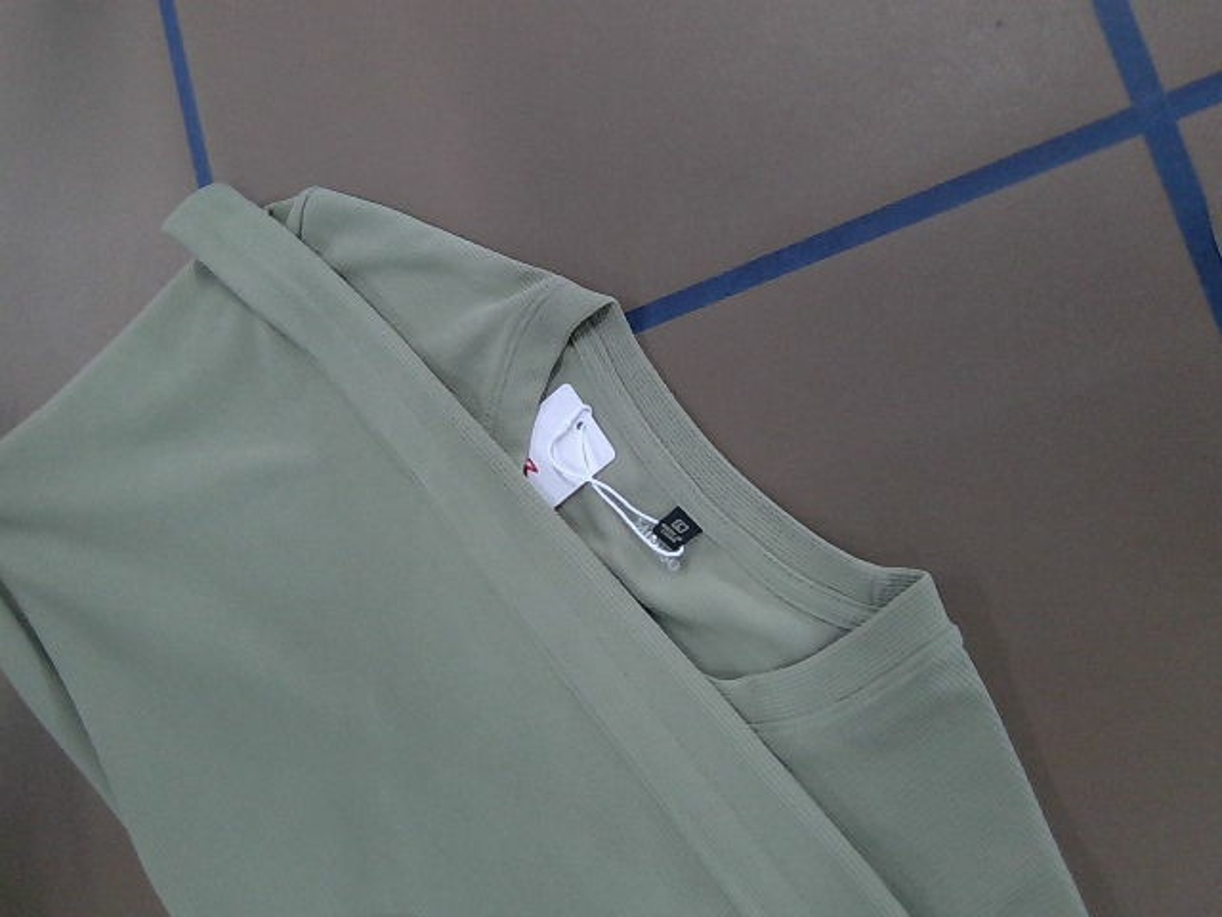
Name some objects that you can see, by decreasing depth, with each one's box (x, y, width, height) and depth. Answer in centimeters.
1. green shirt: [0, 183, 1085, 734]; 39.9 cm
2. white paper tag: [523, 384, 92, 124]; 36.5 cm

